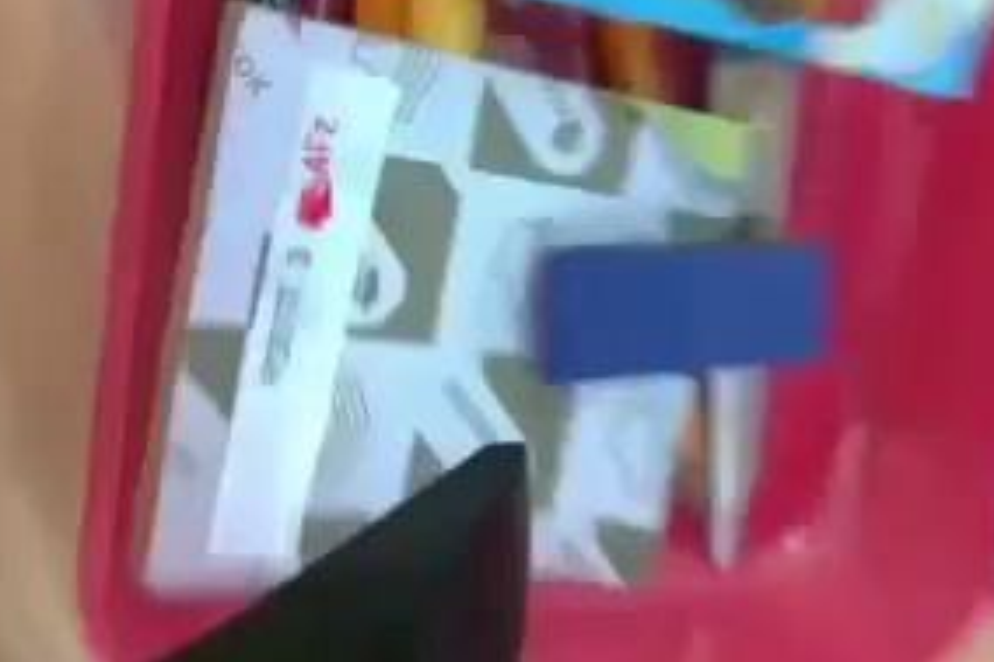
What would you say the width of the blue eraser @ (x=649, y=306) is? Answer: 19 mm
